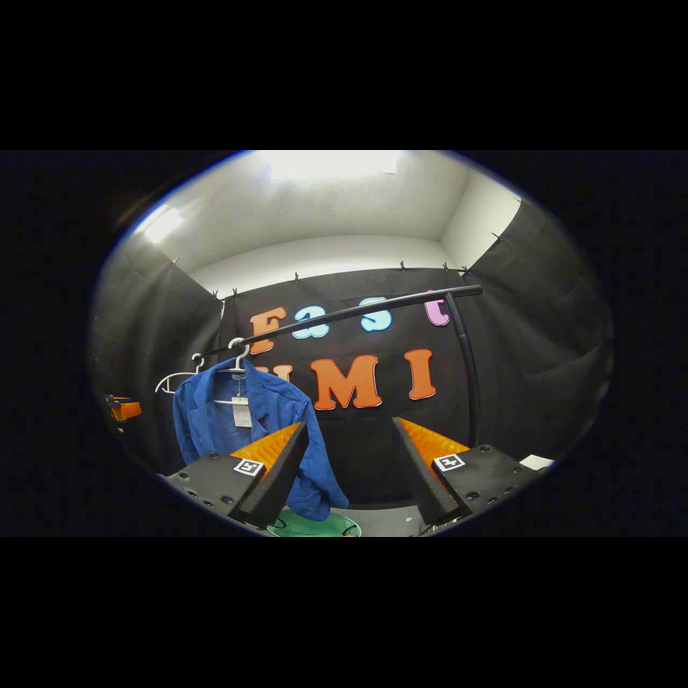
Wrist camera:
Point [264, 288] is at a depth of 1238 millimeters.
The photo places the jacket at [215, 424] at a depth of 310 millimeters.
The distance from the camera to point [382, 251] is 2335 millimeters.
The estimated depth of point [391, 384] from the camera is 919 millimeters.
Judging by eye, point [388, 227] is 2338 millimeters from the camera.
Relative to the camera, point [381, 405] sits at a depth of 891 millimeters.
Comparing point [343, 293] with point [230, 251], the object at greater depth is point [230, 251].
